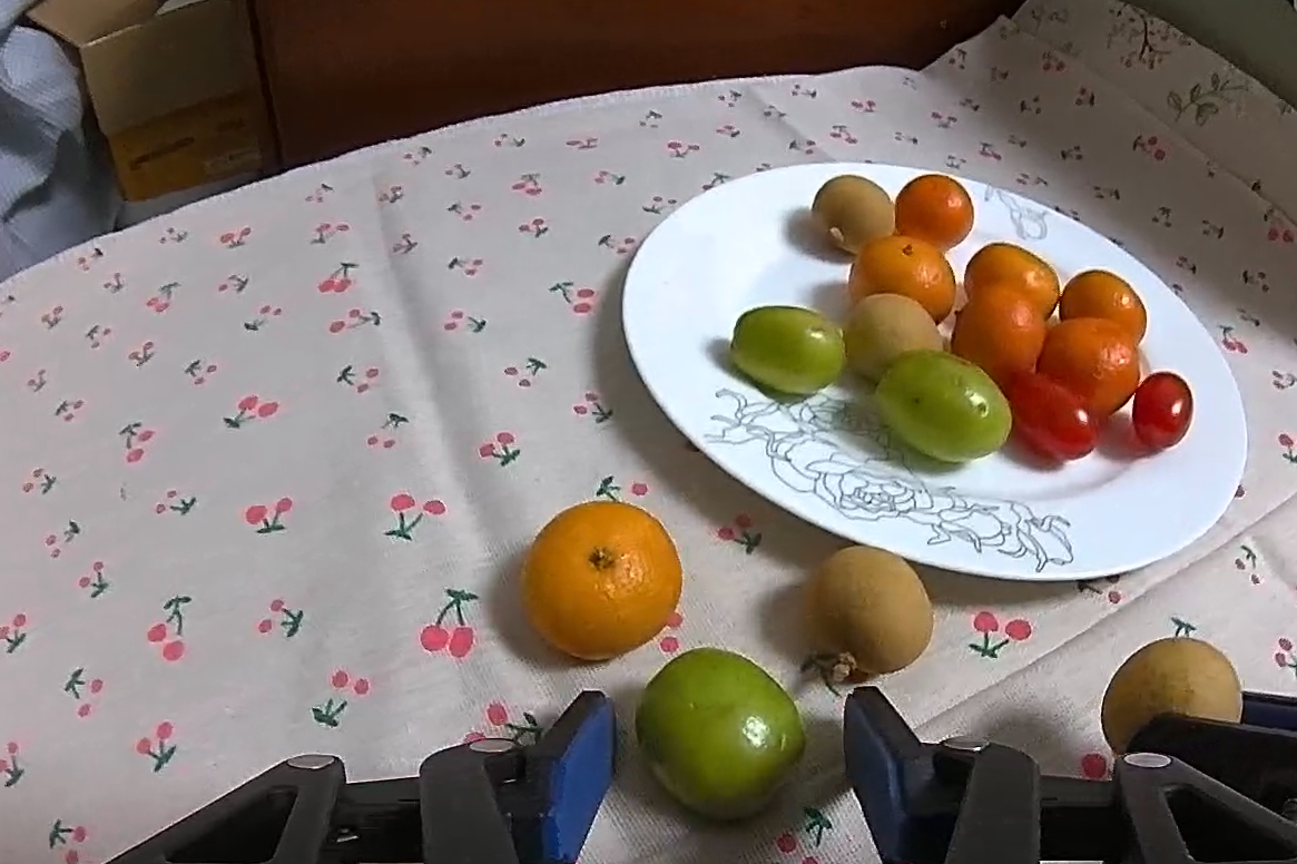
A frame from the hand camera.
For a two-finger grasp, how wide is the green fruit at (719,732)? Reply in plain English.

roughly 3.1 cm

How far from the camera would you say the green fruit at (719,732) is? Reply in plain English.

Maybe 14.5 cm.

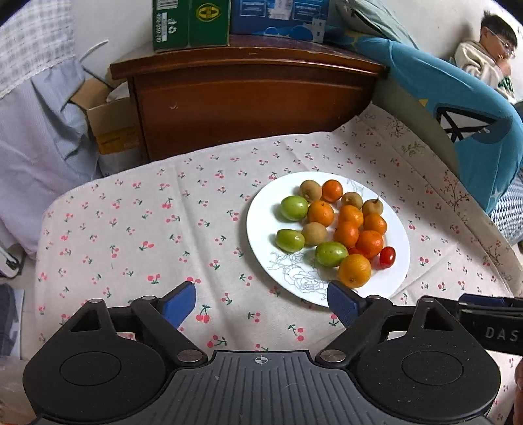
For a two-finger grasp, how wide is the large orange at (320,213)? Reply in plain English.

roughly 3.2 cm

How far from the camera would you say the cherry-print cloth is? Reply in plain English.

Maybe 26.4 cm.

